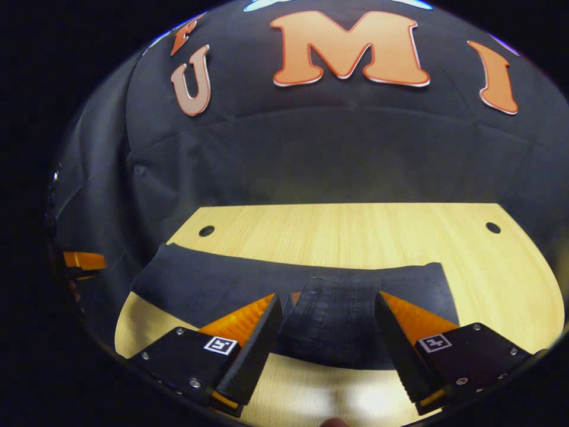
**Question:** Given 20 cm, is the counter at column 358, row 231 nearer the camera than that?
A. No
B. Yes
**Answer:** A

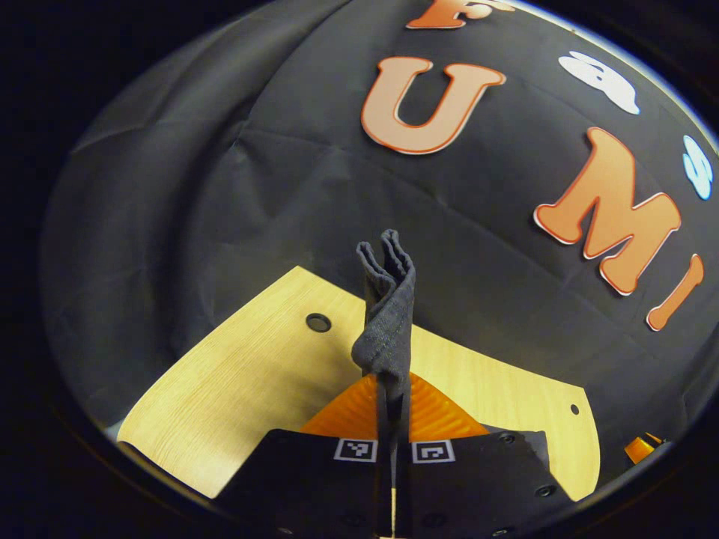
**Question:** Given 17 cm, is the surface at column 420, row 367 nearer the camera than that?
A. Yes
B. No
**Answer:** B

